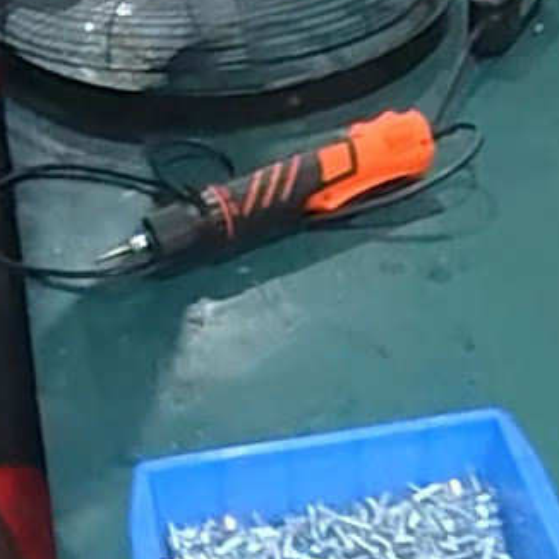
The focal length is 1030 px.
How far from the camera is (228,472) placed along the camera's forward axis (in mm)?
509

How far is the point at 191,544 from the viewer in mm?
512

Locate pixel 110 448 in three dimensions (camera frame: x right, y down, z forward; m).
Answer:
(-0.097, 0.097, 0.584)

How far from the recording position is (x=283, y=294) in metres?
0.698

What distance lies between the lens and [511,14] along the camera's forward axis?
936mm

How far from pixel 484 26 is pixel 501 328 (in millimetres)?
347

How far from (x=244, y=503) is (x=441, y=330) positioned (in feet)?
0.674

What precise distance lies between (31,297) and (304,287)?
0.602 ft

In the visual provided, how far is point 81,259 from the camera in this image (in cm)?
70.1

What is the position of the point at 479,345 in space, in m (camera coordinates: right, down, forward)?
(0.126, 0.043, 0.653)

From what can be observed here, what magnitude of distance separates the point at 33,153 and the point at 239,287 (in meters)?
0.239

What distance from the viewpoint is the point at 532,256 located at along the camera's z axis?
72.1 cm

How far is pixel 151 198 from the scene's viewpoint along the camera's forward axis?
784 mm

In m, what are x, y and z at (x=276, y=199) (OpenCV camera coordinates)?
(-0.002, -0.054, 0.727)

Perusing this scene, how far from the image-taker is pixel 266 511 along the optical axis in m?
0.524

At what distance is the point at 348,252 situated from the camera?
726 millimetres
